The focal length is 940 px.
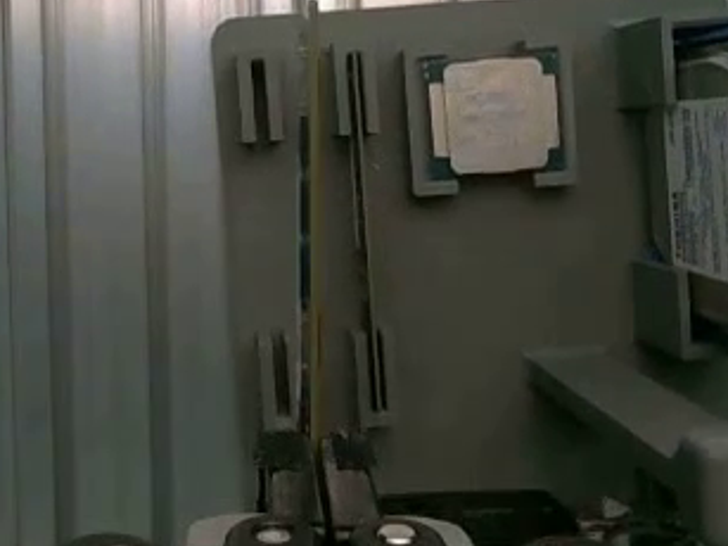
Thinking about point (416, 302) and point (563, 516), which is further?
point (416, 302)

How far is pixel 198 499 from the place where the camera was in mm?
385

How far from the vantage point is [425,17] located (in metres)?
0.366

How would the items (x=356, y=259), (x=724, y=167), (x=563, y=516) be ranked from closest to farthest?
(x=724, y=167) < (x=563, y=516) < (x=356, y=259)

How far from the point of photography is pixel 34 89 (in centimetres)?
35.5

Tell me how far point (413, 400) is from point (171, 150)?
13.8cm

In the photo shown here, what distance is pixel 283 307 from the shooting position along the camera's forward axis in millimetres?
370

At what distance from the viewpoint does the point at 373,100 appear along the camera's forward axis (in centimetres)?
34.5

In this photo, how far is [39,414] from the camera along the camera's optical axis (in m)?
0.372

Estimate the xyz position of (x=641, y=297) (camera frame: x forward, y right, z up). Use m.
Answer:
(0.385, 0.108, -0.009)

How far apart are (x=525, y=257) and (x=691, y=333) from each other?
0.065 m

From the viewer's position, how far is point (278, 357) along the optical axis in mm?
366

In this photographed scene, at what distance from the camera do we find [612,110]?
0.380 meters

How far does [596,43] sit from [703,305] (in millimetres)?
109

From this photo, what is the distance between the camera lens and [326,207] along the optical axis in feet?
1.204

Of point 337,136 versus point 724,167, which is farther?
point 337,136

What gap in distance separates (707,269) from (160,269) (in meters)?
0.202

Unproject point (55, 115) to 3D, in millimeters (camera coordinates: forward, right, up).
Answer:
(360, -124, 63)

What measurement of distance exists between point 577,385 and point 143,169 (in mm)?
182

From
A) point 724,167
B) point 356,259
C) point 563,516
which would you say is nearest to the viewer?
point 724,167

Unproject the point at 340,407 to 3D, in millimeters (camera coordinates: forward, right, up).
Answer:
(376, -10, -52)

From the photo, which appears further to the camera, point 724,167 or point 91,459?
point 91,459

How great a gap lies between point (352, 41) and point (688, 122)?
0.412 ft
